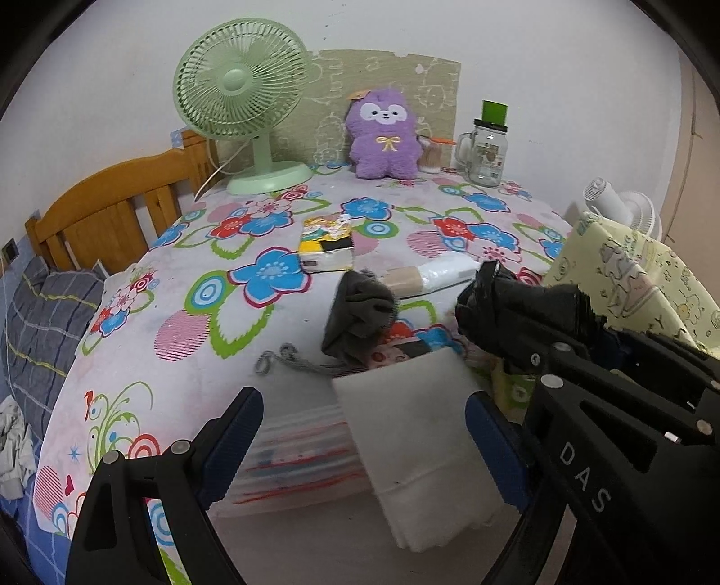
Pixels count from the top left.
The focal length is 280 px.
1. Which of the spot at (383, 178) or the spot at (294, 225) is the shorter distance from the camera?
spot at (294, 225)
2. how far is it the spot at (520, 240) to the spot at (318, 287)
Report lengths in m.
0.274
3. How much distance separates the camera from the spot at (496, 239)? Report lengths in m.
0.315
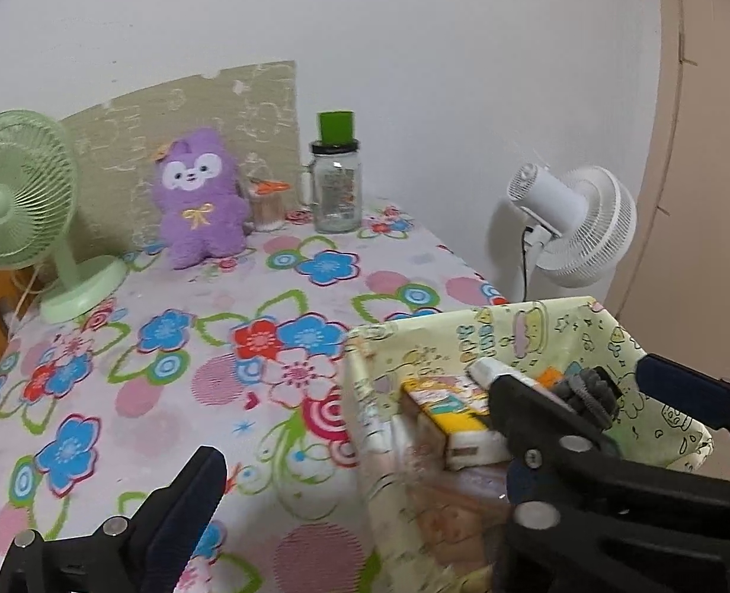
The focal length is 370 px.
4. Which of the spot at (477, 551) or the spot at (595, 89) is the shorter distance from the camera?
spot at (477, 551)
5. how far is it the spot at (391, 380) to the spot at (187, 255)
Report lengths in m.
0.390
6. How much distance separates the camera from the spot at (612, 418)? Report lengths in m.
0.167
